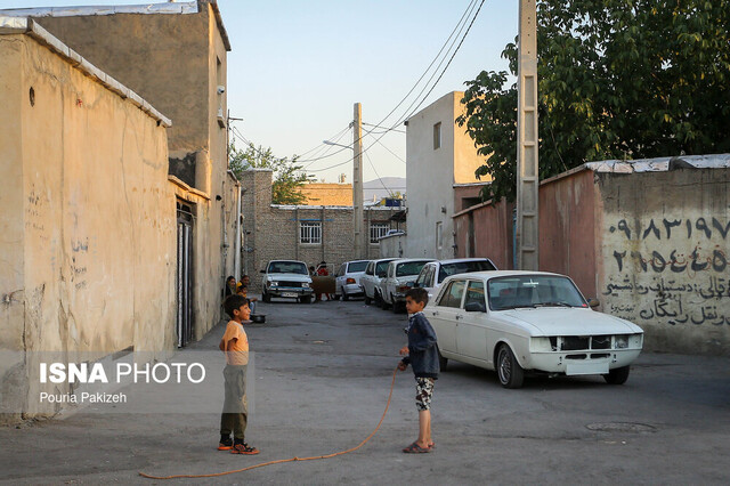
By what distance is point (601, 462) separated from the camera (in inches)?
284

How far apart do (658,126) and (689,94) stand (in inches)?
40.8

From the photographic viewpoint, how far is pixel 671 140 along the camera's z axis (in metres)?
22.6

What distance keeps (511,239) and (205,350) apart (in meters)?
11.7

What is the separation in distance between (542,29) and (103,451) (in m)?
17.9

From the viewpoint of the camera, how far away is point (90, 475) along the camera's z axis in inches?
265

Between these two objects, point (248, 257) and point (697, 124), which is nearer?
point (697, 124)

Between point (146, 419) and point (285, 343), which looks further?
point (285, 343)

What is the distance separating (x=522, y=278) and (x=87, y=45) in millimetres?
12588

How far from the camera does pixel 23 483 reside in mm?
6418

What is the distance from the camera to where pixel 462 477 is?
264 inches

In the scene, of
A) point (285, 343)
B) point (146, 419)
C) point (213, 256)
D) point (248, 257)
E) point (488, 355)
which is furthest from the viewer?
point (248, 257)

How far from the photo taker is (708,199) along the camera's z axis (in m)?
16.1

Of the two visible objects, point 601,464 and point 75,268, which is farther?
point 75,268

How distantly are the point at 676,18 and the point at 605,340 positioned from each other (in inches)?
459

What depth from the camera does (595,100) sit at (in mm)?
21938

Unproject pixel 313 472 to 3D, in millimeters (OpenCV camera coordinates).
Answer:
(-400, 1769, 6867)

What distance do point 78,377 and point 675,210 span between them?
1115cm

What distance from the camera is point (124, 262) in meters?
12.2

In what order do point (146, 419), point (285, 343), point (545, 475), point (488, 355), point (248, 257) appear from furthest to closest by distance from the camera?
point (248, 257) > point (285, 343) > point (488, 355) > point (146, 419) > point (545, 475)

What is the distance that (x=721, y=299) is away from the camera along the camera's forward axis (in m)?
16.0

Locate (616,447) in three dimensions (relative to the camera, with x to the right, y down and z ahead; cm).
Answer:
(221, 180, 782)

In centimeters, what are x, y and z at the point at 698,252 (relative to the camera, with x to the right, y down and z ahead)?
(605, 18, 1617)
